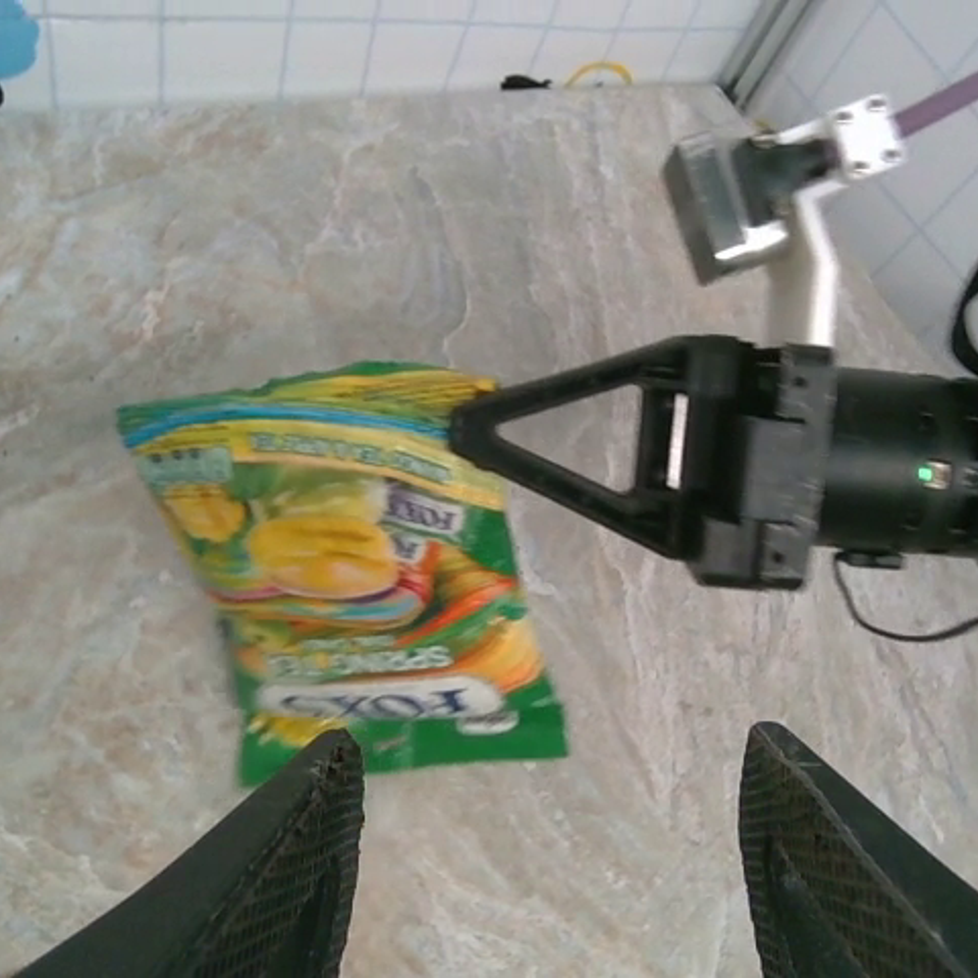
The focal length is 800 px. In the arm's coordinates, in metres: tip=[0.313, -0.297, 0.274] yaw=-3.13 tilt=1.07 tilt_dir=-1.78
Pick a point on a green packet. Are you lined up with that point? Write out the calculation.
Green packet: at (347, 545)
Going straight down, the gripper lands at: (300, 916)
Error right in the image ≈ -0.012 m, ignoring height (the point only appears right of the landing spot because of the viewpoint)
Error up in the image ≈ 0.103 m
Image right, in the arm's axes = (cos(yaw), sin(yaw)) = (cos(-3.13), sin(-3.13)) = (-1.000, -0.012)
Image up, in the arm's axes = (-sin(yaw), cos(yaw)) = (0.012, -1.000)
Move = error right × image right + error up × image up = -0.012 × (-1.000, -0.012) + 0.103 × (0.012, -1.000) = (0.013, -0.103) m
Goal = tip + move = (0.313, -0.297) + (0.013, -0.103) = (0.326, -0.400) m
Distance to move = √(0.013² + (-0.103)²) = 0.104 m
Lined up (within 0.02 m)? 0.104 ≥ 0.02, so no
